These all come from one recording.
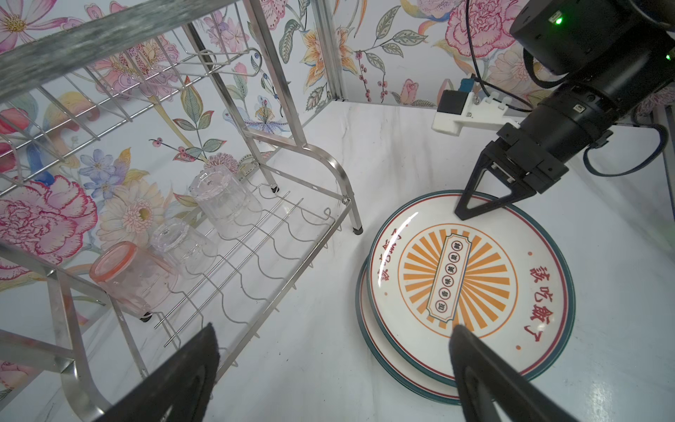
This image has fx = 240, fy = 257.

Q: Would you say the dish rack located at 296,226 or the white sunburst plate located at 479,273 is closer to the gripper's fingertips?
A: The white sunburst plate.
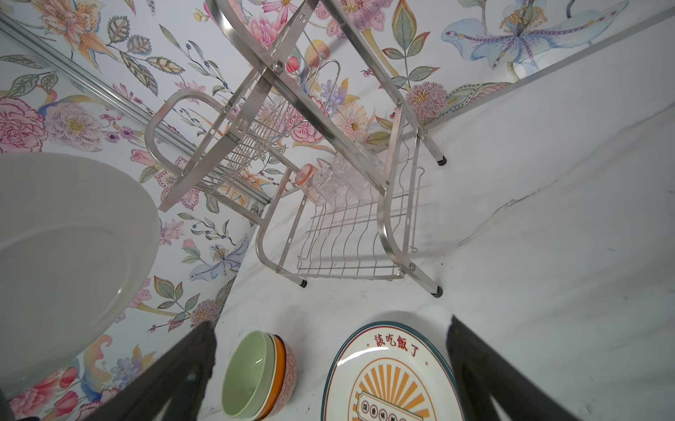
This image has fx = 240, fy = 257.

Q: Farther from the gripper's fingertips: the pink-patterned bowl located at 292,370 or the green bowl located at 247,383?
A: The green bowl.
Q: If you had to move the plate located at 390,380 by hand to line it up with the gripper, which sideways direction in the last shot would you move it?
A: Left.
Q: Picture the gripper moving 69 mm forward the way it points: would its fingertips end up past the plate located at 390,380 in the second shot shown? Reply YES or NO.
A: NO.
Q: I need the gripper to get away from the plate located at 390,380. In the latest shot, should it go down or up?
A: Up.
